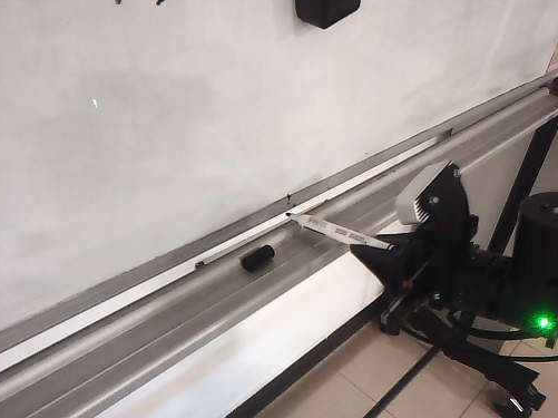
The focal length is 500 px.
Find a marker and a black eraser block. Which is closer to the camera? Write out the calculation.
Marker: at (331, 230), depth ~ 52.1 cm
Black eraser block: at (319, 7), depth ~ 38.3 cm
Comparison: 38.3 < 52.1
Closer to the camera: black eraser block
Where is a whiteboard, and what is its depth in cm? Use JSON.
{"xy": [138, 124], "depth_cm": 34.3}
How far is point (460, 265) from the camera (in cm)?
43.9
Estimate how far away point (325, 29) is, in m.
0.435
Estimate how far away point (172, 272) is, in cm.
45.0
